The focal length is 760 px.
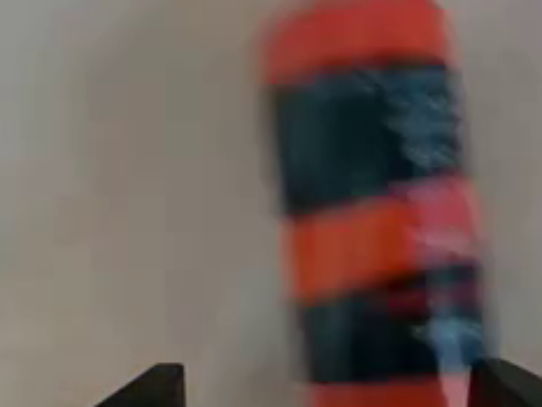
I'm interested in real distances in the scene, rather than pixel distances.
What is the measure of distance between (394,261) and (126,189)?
6.5cm

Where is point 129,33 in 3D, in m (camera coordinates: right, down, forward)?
(-0.030, -0.035, 0.164)

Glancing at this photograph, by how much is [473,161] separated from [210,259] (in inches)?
2.20

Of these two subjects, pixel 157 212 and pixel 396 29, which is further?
pixel 157 212

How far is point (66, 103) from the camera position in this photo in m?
0.164

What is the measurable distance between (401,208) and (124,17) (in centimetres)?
7.9

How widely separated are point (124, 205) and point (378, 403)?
0.231 feet

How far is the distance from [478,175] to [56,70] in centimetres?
9.1

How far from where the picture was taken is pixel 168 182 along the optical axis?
0.158m

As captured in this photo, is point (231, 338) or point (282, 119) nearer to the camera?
point (282, 119)

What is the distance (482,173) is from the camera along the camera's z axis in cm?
15.0

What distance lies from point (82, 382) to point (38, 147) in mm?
51

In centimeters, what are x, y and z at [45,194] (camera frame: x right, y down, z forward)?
(-4.8, -0.2, 16.2)

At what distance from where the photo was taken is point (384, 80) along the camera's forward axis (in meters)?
0.122

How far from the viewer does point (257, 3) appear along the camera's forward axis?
161 mm

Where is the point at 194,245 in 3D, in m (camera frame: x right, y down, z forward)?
(-0.016, 0.009, 0.156)

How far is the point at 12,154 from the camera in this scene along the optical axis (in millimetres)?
164

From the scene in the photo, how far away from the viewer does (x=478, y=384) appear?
0.113 m

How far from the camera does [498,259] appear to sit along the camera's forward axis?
0.147m

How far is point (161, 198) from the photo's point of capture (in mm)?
158
